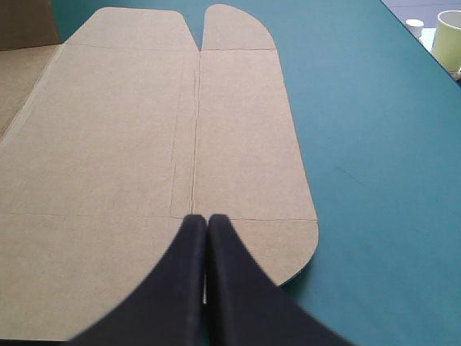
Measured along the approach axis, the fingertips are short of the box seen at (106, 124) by 0.234 metres.
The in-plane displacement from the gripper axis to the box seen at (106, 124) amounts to 0.086 metres to the left and 0.042 metres down.
